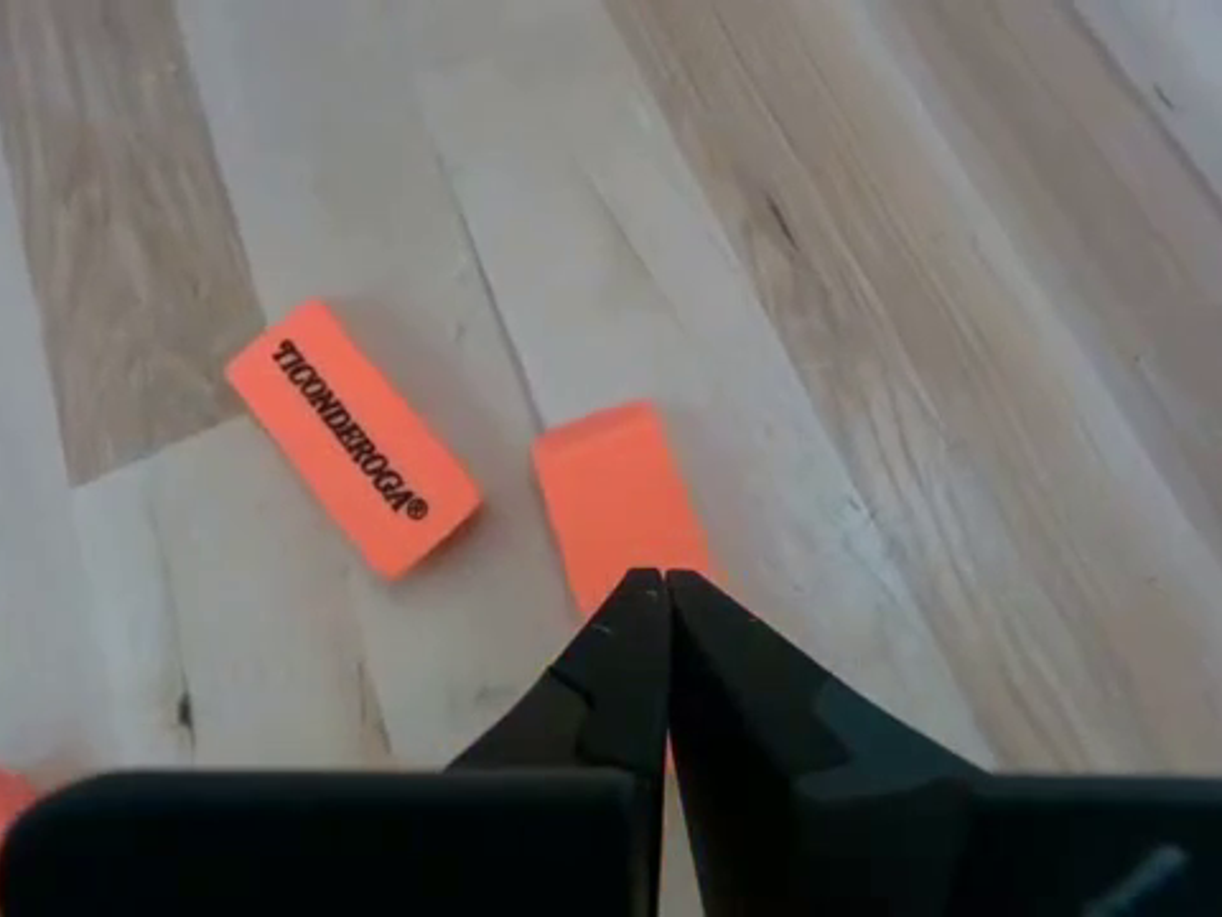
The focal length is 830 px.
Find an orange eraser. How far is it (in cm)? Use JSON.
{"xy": [385, 475], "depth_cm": 13.8}
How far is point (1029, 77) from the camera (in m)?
0.151
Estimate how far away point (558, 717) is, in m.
0.067
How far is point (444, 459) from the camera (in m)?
0.137
